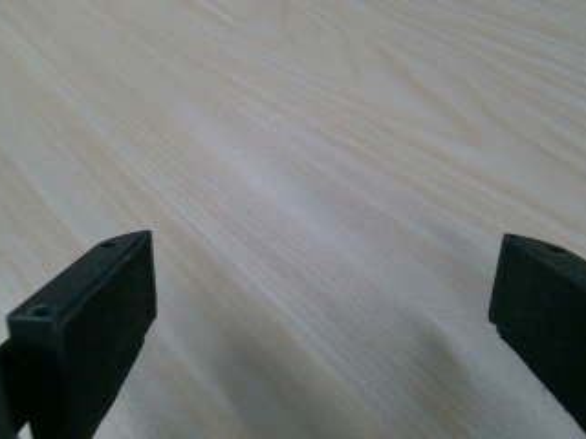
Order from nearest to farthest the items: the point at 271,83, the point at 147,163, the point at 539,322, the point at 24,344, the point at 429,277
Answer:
the point at 24,344 → the point at 539,322 → the point at 429,277 → the point at 147,163 → the point at 271,83

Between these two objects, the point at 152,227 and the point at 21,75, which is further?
the point at 21,75

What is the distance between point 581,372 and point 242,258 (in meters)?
0.093

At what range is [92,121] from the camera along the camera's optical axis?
0.167 metres

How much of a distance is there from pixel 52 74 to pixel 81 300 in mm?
165

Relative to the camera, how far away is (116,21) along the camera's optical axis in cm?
20.2

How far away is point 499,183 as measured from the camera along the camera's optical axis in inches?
5.72

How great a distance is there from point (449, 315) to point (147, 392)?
0.302 feet

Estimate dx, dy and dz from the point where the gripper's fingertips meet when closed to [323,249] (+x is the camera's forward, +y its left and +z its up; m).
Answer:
(0.022, -0.004, -0.004)

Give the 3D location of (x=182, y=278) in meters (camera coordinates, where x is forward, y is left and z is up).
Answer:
(0.130, 0.037, -0.020)

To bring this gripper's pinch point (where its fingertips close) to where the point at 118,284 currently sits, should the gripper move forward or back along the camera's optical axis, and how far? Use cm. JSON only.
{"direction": "back", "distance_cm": 3.8}

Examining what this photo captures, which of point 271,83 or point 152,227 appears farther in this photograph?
point 271,83

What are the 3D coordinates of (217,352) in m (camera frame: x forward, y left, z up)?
(0.118, 0.023, -0.040)

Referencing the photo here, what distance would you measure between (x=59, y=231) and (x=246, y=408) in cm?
9.1

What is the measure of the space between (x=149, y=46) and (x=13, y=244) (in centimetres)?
11.1

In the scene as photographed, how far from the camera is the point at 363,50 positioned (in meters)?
0.184

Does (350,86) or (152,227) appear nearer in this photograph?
(152,227)

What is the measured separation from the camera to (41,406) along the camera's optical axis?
0.059 m

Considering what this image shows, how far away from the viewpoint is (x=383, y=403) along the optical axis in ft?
0.361

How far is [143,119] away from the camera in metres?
0.166

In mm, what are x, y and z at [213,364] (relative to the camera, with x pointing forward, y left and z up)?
(116, 23, -43)

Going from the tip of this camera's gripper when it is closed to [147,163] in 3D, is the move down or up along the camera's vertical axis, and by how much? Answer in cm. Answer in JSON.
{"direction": "up", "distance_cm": 2.8}

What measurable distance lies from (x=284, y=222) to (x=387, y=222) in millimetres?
35

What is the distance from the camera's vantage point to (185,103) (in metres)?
0.171

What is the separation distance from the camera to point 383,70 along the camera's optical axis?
0.177 metres

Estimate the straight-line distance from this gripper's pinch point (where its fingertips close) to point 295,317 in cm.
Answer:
2.6

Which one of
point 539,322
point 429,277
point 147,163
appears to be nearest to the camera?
point 539,322
